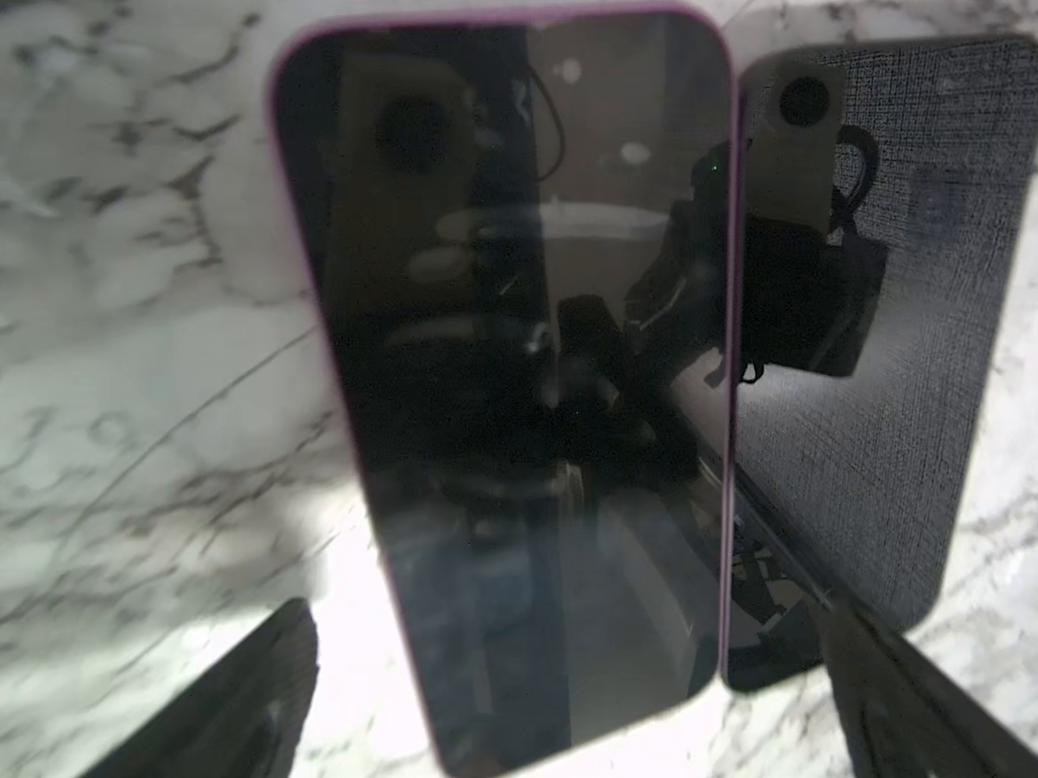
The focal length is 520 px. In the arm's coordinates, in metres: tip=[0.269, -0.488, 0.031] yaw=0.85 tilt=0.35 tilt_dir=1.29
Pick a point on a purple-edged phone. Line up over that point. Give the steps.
Purple-edged phone: at (509, 352)
Going straight down, the gripper lands at: (544, 581)
Offset right in the picture ≈ -0.005 m
Offset up in the picture ≈ 0.046 m
Picture right, in the arm's axes = (cos(yaw), sin(yaw)) = (cos(0.85), sin(0.85)) = (0.660, 0.751)
Picture up, in the arm's axes = (-sin(yaw), cos(yaw)) = (-0.751, 0.660)
Move = offset right × picture right + offset up × picture up = -0.005 × (0.660, 0.751) + 0.046 × (-0.751, 0.660) = (-0.038, 0.027) m
New position = tip + move = (0.269, -0.488) + (-0.038, 0.027) = (0.231, -0.461) m
Distance to move = √((-0.038)² + 0.027²) = 0.047 m
Lined up already (within 0.02 m)? 0.047 ≥ 0.02, so no
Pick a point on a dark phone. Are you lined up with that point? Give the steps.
Dark phone: at (934, 337)
Going straight down, the gripper lands at: (544, 581)
Offset right in the picture ≈ 0.095 m
Offset up in the picture ≈ 0.038 m
Picture right, in the arm's axes = (cos(yaw), sin(yaw)) = (cos(0.85), sin(0.85)) = (0.660, 0.751)
Picture up, in the arm's axes = (-sin(yaw), cos(yaw)) = (-0.751, 0.660)
Move = offset right × picture right + offset up × picture up = 0.095 × (0.660, 0.751) + 0.038 × (-0.751, 0.660) = (0.034, 0.096) m
New position = tip + move = (0.269, -0.488) + (0.034, 0.096) = (0.303, -0.392) m
Distance to move = √(0.034² + 0.096²) = 0.102 m
Lined up (within 0.02 m)? 0.102 ≥ 0.02, so no
